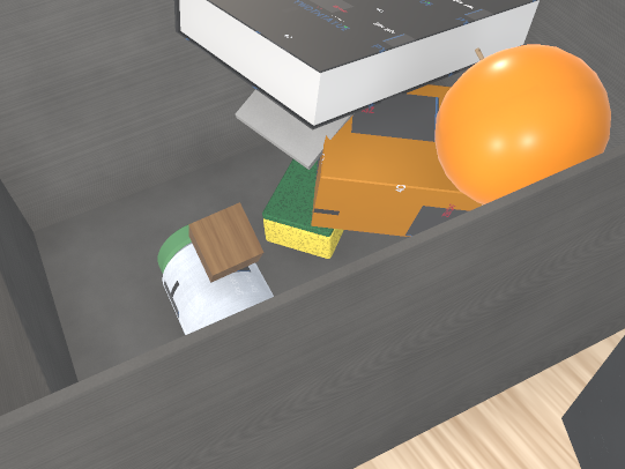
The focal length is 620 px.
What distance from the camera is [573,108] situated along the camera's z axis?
274 mm

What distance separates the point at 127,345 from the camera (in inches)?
17.46

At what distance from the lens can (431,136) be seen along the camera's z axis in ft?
1.165

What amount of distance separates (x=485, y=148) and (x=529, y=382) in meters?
0.208

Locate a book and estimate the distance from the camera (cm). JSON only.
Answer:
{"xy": [350, 22], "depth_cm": 32.2}

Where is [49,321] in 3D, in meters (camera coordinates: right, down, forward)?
(-0.181, 0.060, 0.415)

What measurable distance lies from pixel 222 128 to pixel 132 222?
112mm

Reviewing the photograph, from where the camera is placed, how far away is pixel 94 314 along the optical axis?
461 millimetres

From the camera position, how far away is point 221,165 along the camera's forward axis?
0.557 metres

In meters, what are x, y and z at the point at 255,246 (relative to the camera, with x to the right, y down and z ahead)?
(-0.034, 0.007, 0.369)

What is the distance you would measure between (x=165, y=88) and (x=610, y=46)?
1.020ft

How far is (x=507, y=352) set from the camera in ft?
1.185

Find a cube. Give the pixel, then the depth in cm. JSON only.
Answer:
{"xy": [225, 242], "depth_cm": 36.6}

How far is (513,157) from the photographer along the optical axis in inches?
11.00

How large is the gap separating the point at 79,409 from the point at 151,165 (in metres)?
0.357

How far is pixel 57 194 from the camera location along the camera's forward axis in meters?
0.500

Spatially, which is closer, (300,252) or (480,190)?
(480,190)
